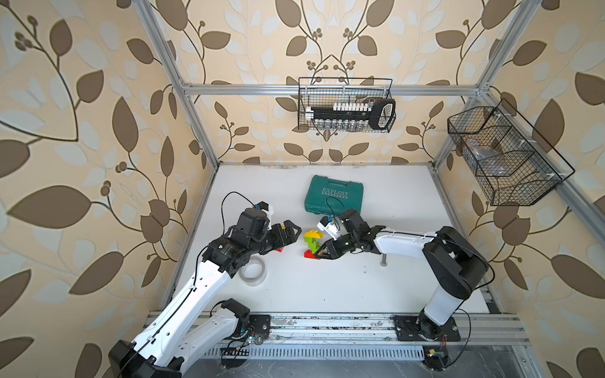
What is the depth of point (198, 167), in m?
1.133
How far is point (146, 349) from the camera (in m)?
0.392
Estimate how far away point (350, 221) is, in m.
0.737
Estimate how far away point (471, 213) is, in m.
1.007
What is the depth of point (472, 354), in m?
0.710
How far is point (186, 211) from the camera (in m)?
1.003
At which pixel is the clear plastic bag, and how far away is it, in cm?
(491, 161), 71.2 cm
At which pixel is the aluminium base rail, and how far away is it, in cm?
(289, 329), 76.6 cm
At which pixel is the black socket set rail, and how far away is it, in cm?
(379, 113), 84.6 cm
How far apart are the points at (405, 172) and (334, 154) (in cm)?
37.8
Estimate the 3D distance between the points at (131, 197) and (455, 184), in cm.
134.4
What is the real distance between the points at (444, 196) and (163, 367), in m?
1.190
